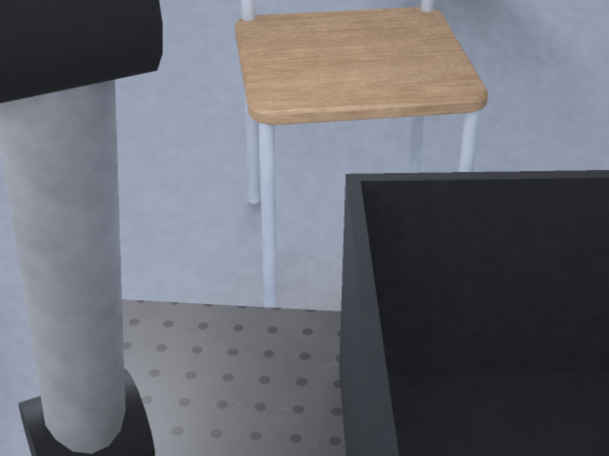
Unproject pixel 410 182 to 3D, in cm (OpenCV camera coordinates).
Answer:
(8.4, -3.6, 78.2)

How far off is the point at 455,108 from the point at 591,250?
97.1 centimetres

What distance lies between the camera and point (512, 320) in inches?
34.35

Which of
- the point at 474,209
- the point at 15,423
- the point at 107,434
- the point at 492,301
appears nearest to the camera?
the point at 107,434

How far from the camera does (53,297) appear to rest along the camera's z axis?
0.537m

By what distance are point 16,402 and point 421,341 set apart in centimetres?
112.4

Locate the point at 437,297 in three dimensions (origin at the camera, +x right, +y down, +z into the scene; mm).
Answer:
(115, 61, 854)

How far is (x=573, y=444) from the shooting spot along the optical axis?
844 millimetres

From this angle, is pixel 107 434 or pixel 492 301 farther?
pixel 492 301

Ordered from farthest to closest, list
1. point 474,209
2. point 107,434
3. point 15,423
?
point 15,423 → point 474,209 → point 107,434

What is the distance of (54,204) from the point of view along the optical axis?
477 mm

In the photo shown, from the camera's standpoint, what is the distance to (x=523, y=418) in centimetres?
86.7

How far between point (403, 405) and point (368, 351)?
27.5cm

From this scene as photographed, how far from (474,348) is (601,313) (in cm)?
11.6

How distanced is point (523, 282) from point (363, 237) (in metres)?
0.197

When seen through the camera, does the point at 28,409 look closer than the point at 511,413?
Yes

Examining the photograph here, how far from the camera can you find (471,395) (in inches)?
35.02

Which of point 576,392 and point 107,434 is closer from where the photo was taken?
point 107,434

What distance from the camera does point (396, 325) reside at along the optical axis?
2.860 ft

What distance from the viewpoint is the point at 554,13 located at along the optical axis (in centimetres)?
318.4

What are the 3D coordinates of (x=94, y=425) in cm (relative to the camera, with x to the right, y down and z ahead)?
(-14.0, 13.2, 65.5)

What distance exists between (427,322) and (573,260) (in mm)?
136

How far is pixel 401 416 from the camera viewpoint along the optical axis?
2.850ft
